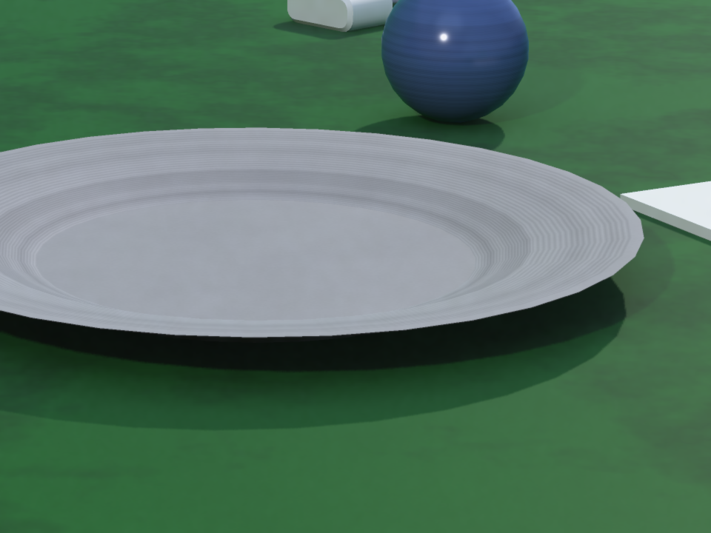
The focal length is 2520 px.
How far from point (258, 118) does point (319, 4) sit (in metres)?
0.17

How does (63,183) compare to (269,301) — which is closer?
(269,301)

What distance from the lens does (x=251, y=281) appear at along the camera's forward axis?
26.54 inches

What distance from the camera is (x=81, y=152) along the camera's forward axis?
0.77 metres

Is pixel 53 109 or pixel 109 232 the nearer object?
pixel 109 232

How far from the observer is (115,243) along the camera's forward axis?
708 millimetres

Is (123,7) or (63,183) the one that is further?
(123,7)

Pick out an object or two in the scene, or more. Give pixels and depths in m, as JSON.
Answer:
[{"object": "ball", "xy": [455, 55], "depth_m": 0.844}]

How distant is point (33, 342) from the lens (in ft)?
2.08

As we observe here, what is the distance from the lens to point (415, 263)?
0.69 m

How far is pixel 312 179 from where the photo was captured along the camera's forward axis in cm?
76.3

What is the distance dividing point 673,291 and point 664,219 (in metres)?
0.07

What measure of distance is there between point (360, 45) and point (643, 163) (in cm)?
20.7

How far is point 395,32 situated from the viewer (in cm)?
85.4

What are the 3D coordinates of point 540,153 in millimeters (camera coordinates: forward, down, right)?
(832, -37, 61)

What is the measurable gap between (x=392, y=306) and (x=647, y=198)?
140 millimetres

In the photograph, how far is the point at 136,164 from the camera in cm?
76.4

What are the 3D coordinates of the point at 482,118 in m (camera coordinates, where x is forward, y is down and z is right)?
(0.881, -0.052, 0.044)
